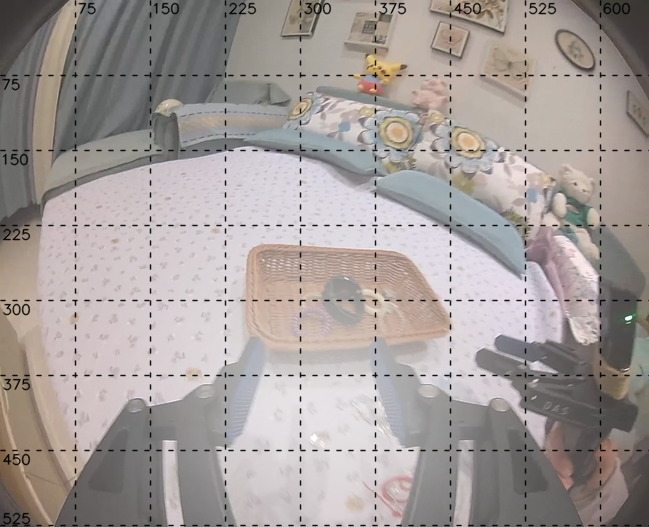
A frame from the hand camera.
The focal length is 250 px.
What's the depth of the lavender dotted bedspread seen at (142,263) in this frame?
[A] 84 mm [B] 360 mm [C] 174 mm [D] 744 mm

B

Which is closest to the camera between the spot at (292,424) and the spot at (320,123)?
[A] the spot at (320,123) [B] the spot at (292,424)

B

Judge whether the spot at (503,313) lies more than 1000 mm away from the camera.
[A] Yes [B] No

B

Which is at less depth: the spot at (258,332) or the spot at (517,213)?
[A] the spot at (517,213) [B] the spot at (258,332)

B

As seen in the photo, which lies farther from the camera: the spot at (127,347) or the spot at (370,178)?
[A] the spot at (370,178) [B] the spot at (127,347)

A

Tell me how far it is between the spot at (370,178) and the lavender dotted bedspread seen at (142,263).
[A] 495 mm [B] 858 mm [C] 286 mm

B

